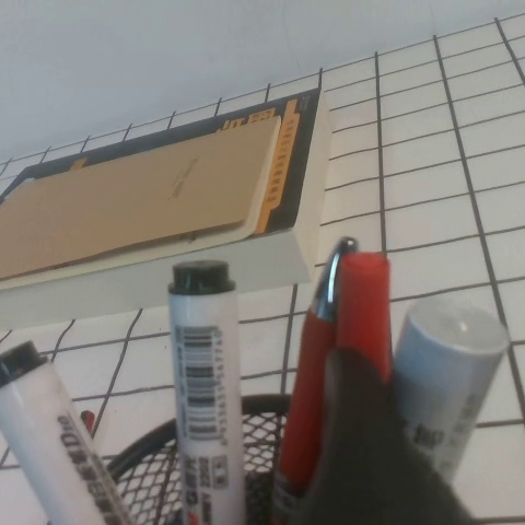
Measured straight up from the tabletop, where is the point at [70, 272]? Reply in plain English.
It's 3.7 cm up.

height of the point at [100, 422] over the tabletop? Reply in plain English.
It's 0.0 cm up.

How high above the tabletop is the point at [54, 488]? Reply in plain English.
It's 11.8 cm up.

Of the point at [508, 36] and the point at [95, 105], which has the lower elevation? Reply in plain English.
The point at [508, 36] is lower.

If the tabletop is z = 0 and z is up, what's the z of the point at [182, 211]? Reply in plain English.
It's 4.3 cm up.

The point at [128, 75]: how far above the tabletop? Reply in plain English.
Its height is 4.6 cm.

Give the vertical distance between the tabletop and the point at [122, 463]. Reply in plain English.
It's 10.1 cm up.

